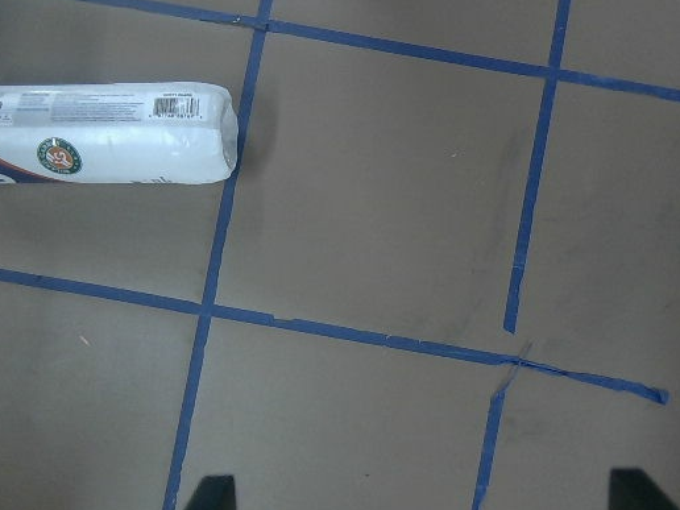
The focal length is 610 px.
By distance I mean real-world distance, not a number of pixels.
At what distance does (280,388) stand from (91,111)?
25.0 centimetres

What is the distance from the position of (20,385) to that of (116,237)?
14.3 centimetres

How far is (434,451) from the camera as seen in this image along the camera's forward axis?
0.489m

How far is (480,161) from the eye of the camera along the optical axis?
0.497 m

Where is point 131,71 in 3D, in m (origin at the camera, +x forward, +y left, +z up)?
(0.515, 0.171, 0.151)

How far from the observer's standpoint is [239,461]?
1.629 feet

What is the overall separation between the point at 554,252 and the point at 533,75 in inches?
5.76

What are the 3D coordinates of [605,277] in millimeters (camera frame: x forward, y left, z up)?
(488, -216, -18)

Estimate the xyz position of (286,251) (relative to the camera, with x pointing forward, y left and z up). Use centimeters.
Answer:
(50.2, 4.3, 0.3)

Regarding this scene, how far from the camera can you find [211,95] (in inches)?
17.46

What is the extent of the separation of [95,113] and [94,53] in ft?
0.353

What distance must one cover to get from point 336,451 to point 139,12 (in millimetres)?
395

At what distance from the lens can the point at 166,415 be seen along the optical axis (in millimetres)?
501

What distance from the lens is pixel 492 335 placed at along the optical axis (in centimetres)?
49.1

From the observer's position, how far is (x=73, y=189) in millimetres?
514

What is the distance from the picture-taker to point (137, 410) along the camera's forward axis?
19.79 inches

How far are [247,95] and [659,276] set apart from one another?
0.368 m

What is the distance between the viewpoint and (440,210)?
0.497m
